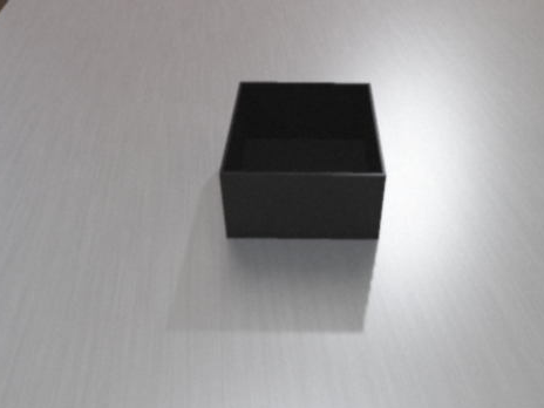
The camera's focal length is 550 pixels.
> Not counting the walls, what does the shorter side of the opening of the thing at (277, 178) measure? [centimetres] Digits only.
8.1
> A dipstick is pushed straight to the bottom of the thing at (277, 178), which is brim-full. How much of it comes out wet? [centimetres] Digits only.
4.2
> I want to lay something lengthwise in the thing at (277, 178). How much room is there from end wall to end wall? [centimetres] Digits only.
10.0
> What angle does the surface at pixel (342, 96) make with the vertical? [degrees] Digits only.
0
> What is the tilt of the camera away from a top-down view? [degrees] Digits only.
51
